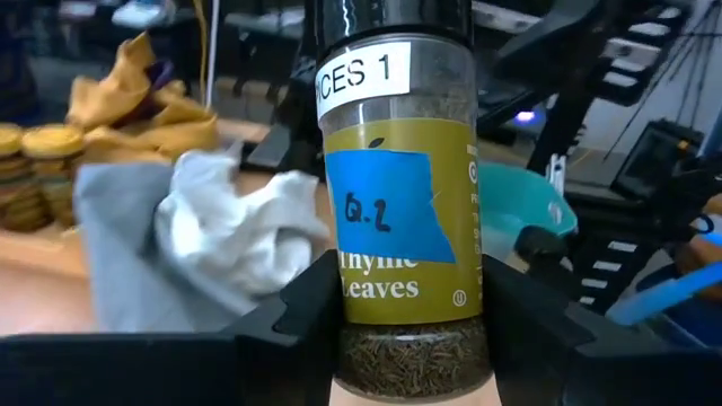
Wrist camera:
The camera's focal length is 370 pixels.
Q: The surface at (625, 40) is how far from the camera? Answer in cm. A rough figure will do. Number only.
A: 21
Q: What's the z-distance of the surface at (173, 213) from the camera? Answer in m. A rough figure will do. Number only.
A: 0.32
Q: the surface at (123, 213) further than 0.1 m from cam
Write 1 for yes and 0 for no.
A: 1
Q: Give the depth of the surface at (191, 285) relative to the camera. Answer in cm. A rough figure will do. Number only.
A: 29
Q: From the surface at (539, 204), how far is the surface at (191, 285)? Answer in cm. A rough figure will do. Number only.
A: 45
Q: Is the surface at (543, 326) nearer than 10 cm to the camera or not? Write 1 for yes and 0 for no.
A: 1
